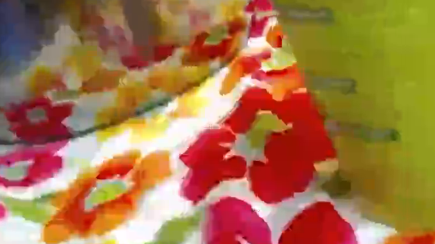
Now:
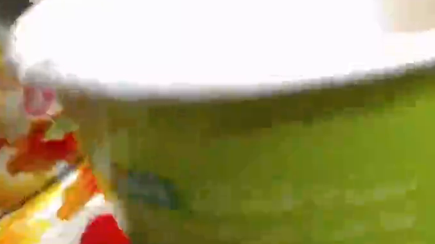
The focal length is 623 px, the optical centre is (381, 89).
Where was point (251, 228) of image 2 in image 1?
[362, 17]
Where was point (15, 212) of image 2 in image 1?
[187, 92]
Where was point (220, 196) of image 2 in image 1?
[350, 2]
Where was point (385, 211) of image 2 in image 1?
[416, 8]
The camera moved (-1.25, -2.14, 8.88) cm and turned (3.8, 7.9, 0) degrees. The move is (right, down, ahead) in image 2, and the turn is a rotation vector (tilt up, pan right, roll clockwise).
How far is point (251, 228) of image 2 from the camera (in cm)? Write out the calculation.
Match in image 1: (362, 17)
Lens distortion: small
With the camera's turn undone = (362, 17) rotated by (-3.8, -7.9, 0) degrees = (275, 58)
Parallax in y = 58 - 228 = -170 px
Pixels from centre = 58 - 89 = -31 px
Depth = (focal length × move down - pixels from centre × move ahead) / parallax = (623 × (-2.14) - (-31) × 8.88) / (-170) = (-1333.22 - (-275.28)) / (-170) = -1057.94 / (-170) = 6.2 cm
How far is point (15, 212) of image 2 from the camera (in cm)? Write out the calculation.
Match in image 1: (187, 92)
Lens distortion: too large to triangulate
Depth by eye ≈ 21.4 cm
